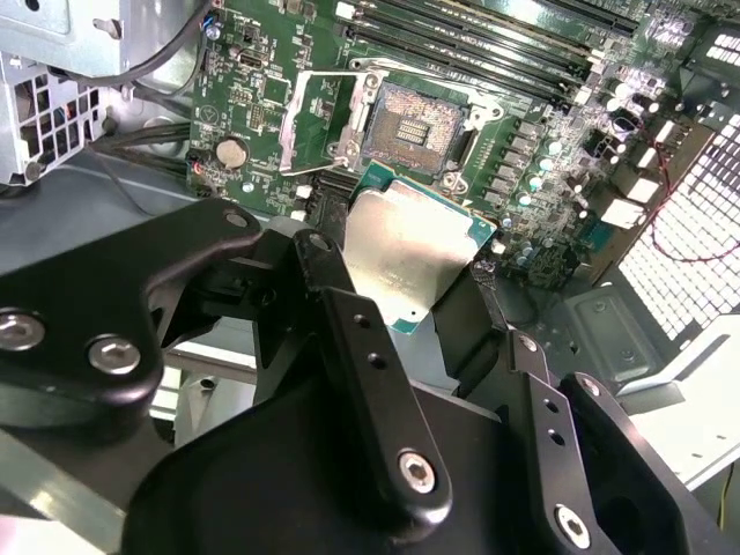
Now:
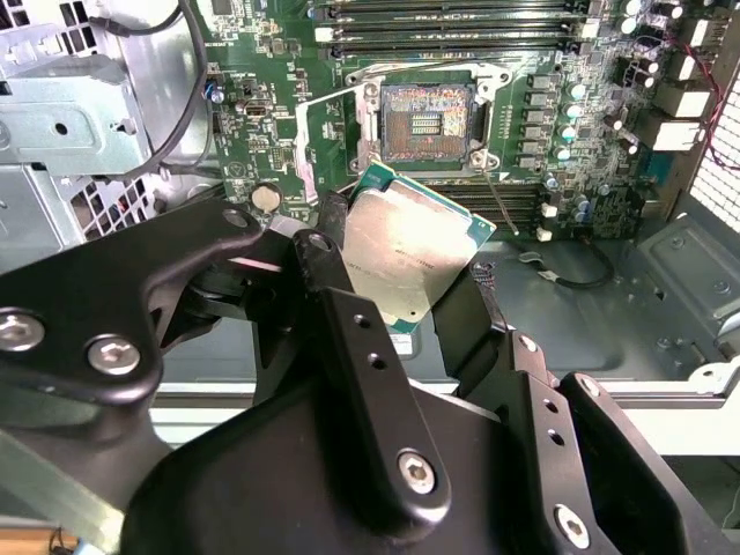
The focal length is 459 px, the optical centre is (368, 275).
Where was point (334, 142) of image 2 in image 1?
[318, 120]
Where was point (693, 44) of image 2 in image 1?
[657, 139]
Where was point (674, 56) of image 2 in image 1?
[639, 144]
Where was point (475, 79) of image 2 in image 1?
[471, 105]
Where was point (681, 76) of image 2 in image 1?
[640, 164]
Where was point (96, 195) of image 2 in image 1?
[44, 91]
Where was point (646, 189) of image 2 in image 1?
[582, 252]
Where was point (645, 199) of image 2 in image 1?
[580, 261]
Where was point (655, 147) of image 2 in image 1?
[602, 218]
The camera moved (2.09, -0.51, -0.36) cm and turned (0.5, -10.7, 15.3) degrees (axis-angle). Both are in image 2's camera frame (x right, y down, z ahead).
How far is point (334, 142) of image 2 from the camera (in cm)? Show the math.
Match in image 1: (318, 120)
Lens distortion: small
Corrected for the turn = (318, 120) rotated by (-0.5, 10.7, -15.3) degrees = (365, 133)
Parallax in x = 365 - 334 = 31 px
Pixels from centre = 365 - 368 = -3 px
Depth = (focal length · move right - pixels from centre · move ahead) / parallax = (459 · 2.09 - (-3) · (-0.36)) / 31 = (959.31 - 1.08) / 31 = 958.23 / 31 = 30.9 cm
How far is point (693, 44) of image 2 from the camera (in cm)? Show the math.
Match in image 1: (657, 139)
Lens distortion: small
Corrected for the turn = (657, 139) rotated by (-0.5, 10.7, -15.3) degrees = (736, 30)
Parallax in x = 736 - 693 = 43 px
Pixels from centre = 736 - 368 = 368 px
Depth = (focal length · move right - pixels from centre · move ahead) / parallax = (459 · 2.09 - 368 · (-0.36)) / 43 = (959.31 - (-132.48)) / 43 = 1091.79 / 43 = 25.4 cm
